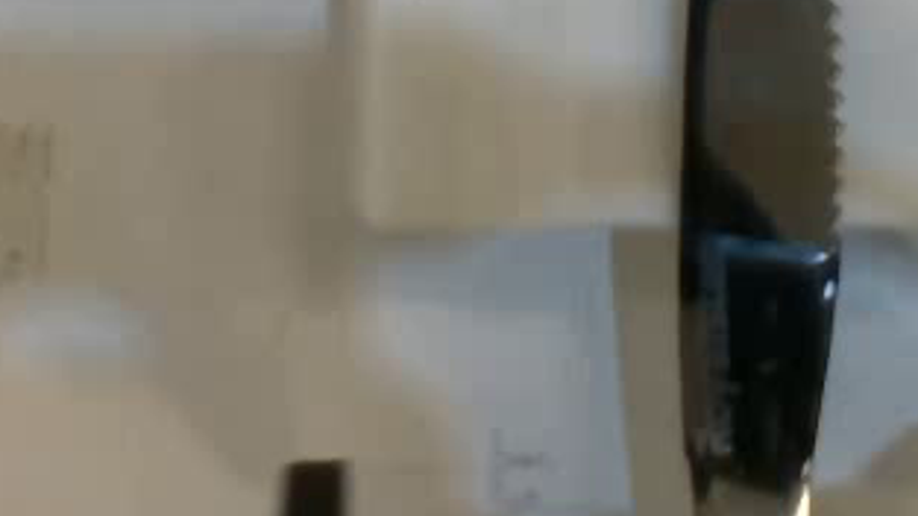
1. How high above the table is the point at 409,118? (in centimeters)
1.6
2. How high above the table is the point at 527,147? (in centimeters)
1.6
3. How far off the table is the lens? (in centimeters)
21.9
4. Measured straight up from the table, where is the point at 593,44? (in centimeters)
1.6
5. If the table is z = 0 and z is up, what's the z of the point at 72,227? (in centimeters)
0.0
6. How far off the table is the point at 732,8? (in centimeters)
1.9
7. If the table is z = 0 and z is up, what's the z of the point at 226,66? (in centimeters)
0.0
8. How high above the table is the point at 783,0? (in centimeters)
1.9
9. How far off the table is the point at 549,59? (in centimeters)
1.6
